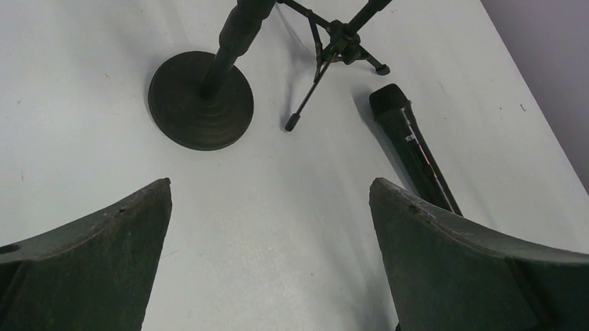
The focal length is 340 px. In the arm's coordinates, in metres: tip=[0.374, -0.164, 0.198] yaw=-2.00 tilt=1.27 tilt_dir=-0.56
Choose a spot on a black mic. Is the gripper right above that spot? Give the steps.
Black mic: at (413, 147)
Spot straight below the gripper: (193, 233)
Gap right in the picture ≈ 0.256 m
Gap up in the picture ≈ 0.112 m
Picture right, in the arm's axes = (cos(yaw), sin(yaw)) = (cos(-2.00), sin(-2.00)) = (-0.416, -0.909)
Picture up, in the arm's axes = (-sin(yaw), cos(yaw)) = (0.909, -0.416)
Move = gap right * picture right + gap up * picture up = 0.256 * (-0.416, -0.909) + 0.112 * (0.909, -0.416) = (-0.005, -0.279) m
Target = tip + move = (0.374, -0.164) + (-0.005, -0.279) = (0.369, -0.443) m
Distance to move = sqrt((-0.005)^2 + (-0.279)^2) = 0.279 m
Lined up (within 0.02 m)? 0.279 >= 0.02, so no
